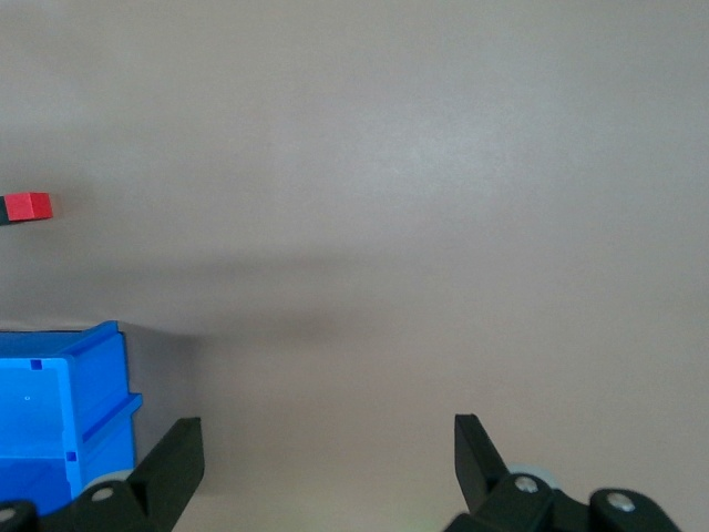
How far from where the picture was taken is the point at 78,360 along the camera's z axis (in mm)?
523

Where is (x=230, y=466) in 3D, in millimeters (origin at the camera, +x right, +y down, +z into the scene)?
(-199, 312, 670)

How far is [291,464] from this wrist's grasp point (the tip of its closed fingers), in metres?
0.568

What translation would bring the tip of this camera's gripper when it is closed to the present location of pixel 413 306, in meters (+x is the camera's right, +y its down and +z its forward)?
(0.092, -0.004, 0.453)

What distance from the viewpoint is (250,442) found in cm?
66.2

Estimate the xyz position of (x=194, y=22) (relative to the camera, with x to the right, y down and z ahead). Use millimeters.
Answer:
(-215, -323, 561)

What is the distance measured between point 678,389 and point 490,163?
1.434 ft

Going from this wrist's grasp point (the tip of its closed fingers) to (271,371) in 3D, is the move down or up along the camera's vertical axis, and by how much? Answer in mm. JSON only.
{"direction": "down", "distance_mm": 96}

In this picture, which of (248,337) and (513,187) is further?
(248,337)

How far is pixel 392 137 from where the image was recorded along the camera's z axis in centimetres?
57.8

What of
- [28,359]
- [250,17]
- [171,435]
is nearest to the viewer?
[171,435]

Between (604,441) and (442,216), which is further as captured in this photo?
(604,441)

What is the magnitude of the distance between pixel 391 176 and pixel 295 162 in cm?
13.4

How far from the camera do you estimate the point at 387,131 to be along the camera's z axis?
1.892ft

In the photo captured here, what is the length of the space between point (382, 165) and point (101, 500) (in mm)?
530

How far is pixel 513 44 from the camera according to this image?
55.3cm

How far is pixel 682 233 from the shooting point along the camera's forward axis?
0.587 m

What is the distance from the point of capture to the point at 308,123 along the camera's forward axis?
1.897ft

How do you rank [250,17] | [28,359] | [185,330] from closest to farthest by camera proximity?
[28,359]
[250,17]
[185,330]

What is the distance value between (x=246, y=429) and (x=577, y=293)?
532 mm

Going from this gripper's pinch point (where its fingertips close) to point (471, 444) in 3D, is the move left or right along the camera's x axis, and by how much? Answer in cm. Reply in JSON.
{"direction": "right", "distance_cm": 4.5}

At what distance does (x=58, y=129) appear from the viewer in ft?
1.934

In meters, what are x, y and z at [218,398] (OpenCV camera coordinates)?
(-0.211, 0.199, 0.651)

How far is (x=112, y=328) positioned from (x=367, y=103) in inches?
19.05

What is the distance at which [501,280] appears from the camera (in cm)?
60.7

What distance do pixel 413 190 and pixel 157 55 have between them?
1.273 feet
